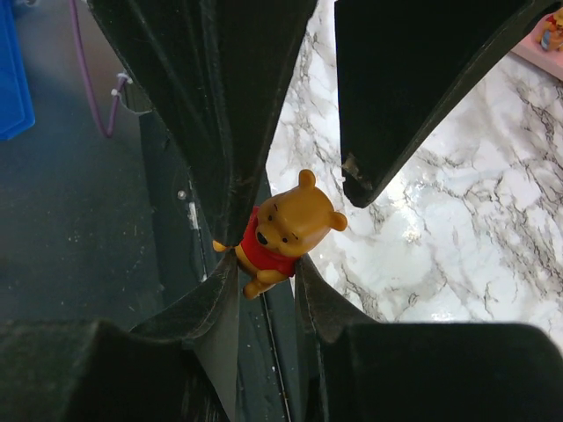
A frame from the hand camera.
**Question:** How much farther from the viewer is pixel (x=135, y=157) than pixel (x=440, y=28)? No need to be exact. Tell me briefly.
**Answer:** From the camera, pixel (x=135, y=157) is more distant than pixel (x=440, y=28) by 0.39 m.

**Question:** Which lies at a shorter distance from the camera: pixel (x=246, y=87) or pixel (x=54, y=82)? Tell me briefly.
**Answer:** Looking at pixel (x=246, y=87) and pixel (x=54, y=82), the camera sits closer to pixel (x=246, y=87).

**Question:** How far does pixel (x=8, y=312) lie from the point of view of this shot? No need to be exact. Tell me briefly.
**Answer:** Relative to the camera, pixel (x=8, y=312) sits at a depth of 0.47 m.

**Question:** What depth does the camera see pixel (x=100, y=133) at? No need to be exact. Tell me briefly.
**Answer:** The estimated depth of pixel (x=100, y=133) from the camera is 0.50 m.

